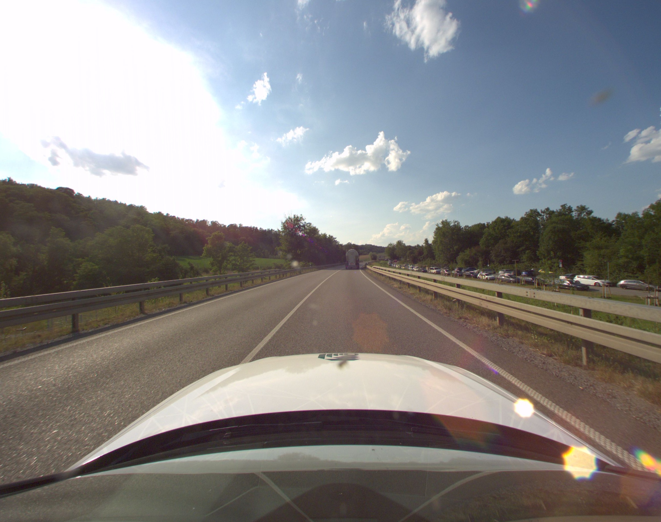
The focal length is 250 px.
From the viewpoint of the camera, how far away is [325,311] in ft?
24.3

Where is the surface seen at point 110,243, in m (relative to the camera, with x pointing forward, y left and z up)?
(71.92, 65.42, 4.64)

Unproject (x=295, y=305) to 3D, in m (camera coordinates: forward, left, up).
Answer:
(8.34, 1.34, -1.52)

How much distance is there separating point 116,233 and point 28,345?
96.6 m

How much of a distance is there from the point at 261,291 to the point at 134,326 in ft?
22.1

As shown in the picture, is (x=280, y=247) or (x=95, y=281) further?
(x=95, y=281)

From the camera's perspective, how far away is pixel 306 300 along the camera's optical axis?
9.38 metres

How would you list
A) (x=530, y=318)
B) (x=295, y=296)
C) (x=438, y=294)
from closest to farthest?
(x=530, y=318) < (x=438, y=294) < (x=295, y=296)

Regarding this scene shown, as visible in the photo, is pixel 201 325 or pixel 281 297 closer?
pixel 201 325

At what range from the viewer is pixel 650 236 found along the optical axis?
122ft

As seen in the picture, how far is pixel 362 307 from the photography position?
7.75 meters

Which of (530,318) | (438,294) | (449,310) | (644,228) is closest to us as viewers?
(530,318)

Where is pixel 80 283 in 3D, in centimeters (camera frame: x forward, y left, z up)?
(6634, 6841, -626)

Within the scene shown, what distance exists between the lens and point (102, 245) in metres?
79.9

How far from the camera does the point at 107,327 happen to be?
5843 mm

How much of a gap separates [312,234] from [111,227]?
66295 mm

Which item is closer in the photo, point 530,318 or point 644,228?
point 530,318

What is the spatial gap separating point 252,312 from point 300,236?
157 feet

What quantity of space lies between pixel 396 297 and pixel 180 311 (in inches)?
301

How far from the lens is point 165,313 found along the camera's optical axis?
24.1ft

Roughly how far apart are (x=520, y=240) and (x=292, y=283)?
3257 inches

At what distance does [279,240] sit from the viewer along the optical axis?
57431mm

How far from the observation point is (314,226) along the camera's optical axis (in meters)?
64.7
